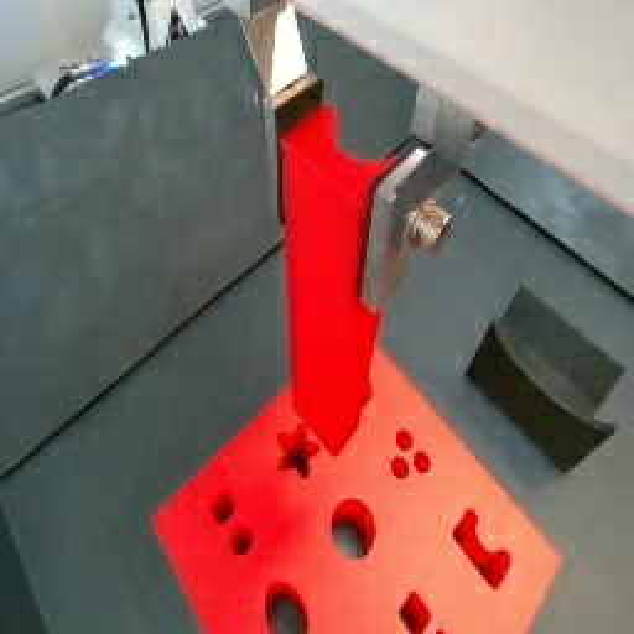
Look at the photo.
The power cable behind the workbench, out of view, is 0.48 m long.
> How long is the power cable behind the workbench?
The power cable is 0.48 m long.
> From the camera's point of view, is point <90, 461> more than 200 millimetres away?
Yes.
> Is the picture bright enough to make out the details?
Yes, the scene is well lit and the main objects are easy to make out.
> Which of point <263, 142> and the red board near <224, 508> is the camera farther from? Reply in plain English.
Looks like point <263, 142>.
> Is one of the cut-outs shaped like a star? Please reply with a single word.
Yes
> From where this photo was taken, how far away is point <333, 335>? (Unit: mm) Reply in plain English.
It's 159 millimetres away.
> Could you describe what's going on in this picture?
A metal gripper is holding a tall red block with a curved notch in its top above a red board with variously shaped holes cut into it. A dark block with a curved face sits on the grey surface to the right. Grey panels surround the work area, and some white equipment shows at the upper left.
